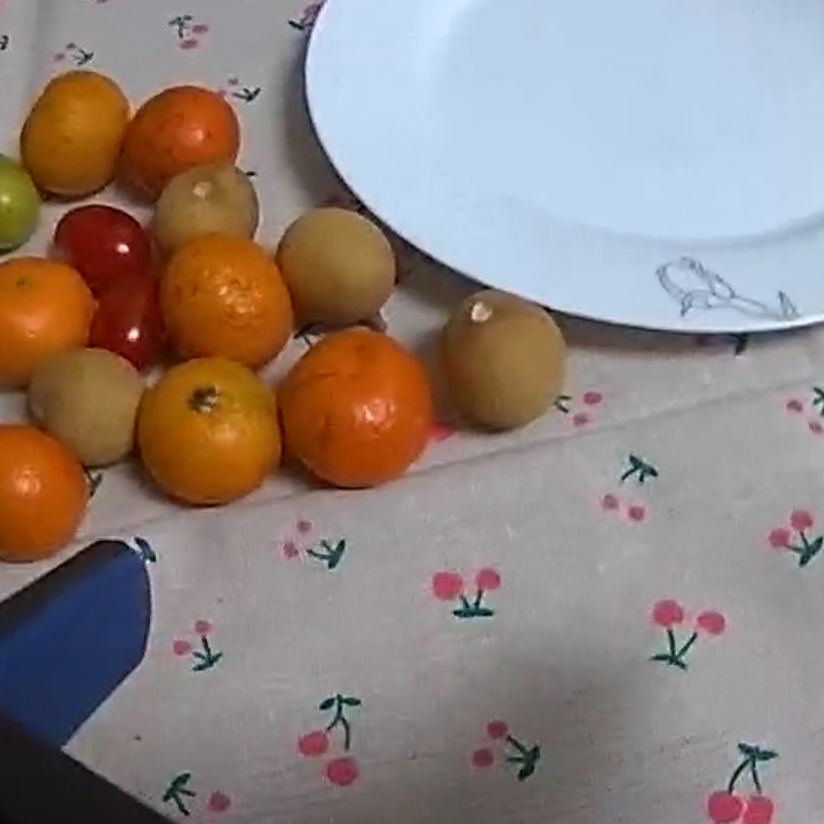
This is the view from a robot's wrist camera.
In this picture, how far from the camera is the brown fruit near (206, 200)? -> It's 26.6cm away.
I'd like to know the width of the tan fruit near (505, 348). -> Something like 2.7cm.
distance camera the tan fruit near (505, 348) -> Approximately 23.6cm.
